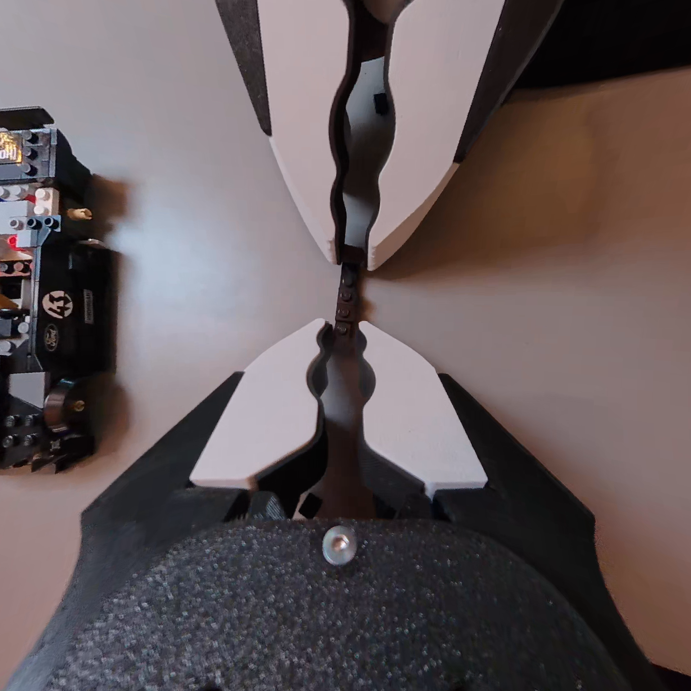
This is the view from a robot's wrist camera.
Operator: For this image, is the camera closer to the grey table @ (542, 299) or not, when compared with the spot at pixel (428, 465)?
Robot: nope
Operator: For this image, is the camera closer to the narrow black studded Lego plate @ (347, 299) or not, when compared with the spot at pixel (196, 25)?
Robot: yep
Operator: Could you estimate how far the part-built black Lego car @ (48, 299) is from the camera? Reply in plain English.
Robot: Roughly 5.1 inches.
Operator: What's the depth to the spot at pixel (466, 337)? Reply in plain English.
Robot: Maybe 5.7 inches.
